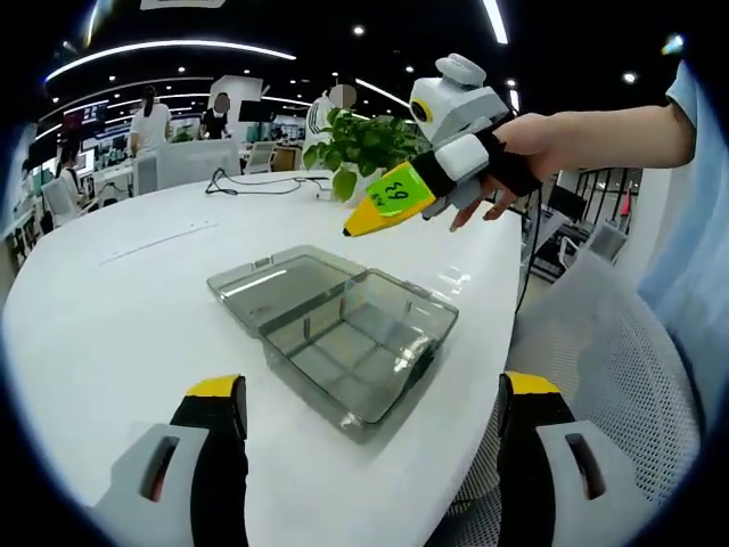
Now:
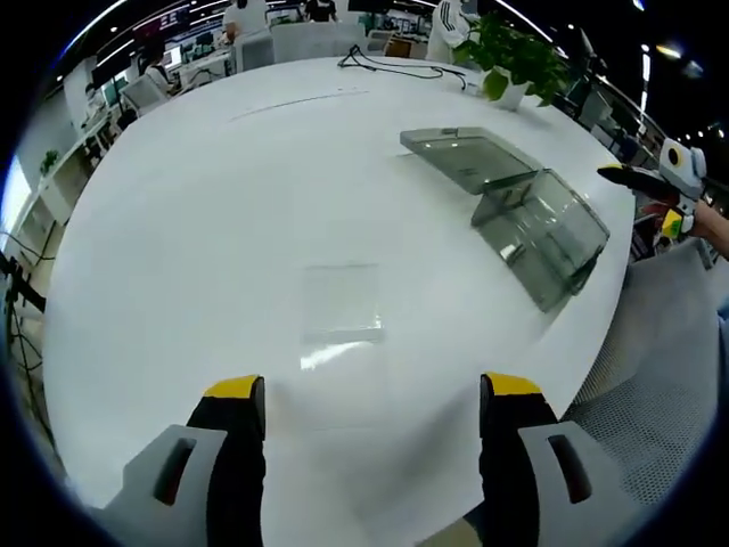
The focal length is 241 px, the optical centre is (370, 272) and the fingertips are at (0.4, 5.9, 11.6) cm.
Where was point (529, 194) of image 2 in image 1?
[348, 307]
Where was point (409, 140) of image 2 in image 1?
[213, 287]
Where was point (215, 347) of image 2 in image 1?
out of view
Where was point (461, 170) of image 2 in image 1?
[253, 311]
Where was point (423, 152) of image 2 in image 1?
[222, 298]
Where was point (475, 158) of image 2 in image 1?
[279, 289]
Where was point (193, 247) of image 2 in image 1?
out of view
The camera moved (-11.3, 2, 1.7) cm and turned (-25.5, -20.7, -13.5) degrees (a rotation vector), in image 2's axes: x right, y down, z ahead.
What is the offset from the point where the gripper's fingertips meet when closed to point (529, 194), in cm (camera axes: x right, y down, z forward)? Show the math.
Same point in image 1: (348, 307)
Lens distortion: too large to triangulate
Depth by eye ≈ 23.3 cm
Right of the camera ≈ 19.1 cm
Down from the camera ≈ -9.4 cm
From the fingertips = (right, down, depth) − fingertips = (19.1, -9.4, 23.3) − (0.4, 5.9, 11.6) = (18.7, -15.3, 11.7) cm
Is that point where the fingertips would close? no
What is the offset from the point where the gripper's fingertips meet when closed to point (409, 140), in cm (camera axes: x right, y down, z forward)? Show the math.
Same point in image 1: (213, 287)
Lens distortion: too large to triangulate
Depth by eye ≈ 22.5 cm
Right of the camera ≈ 4.1 cm
Down from the camera ≈ -13.9 cm
From the fingertips = (right, down, depth) − fingertips = (4.1, -13.9, 22.5) − (0.4, 5.9, 11.6) = (3.7, -19.8, 10.9) cm
Is that point where the fingertips would close? no
